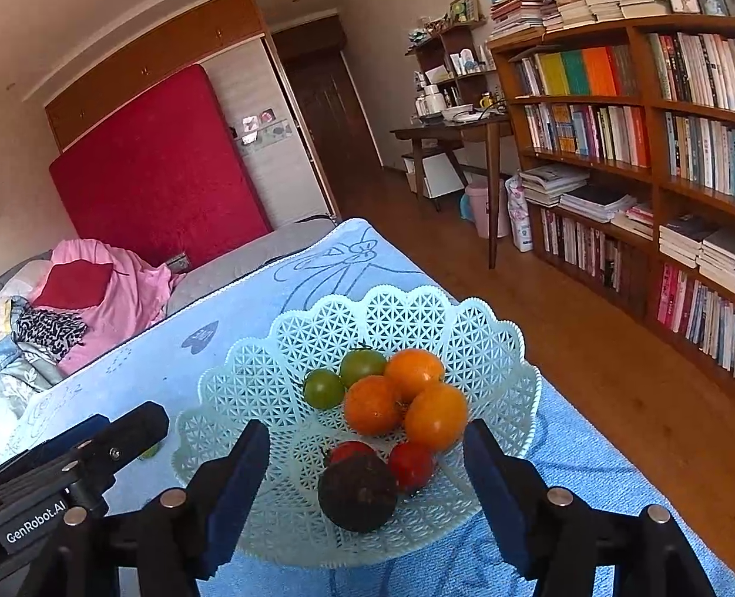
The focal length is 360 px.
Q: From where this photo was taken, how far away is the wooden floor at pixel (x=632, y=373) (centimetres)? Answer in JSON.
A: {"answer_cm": 93}
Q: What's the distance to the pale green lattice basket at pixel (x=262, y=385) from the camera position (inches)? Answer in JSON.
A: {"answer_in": 10}
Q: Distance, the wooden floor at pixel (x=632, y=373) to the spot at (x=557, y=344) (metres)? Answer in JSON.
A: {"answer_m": 0.31}
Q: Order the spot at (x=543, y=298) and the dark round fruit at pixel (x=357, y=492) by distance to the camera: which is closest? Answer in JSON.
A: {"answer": "dark round fruit at pixel (x=357, y=492)"}
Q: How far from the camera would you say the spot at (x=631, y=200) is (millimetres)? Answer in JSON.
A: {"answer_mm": 1139}
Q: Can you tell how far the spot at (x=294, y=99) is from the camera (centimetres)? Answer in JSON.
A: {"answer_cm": 303}
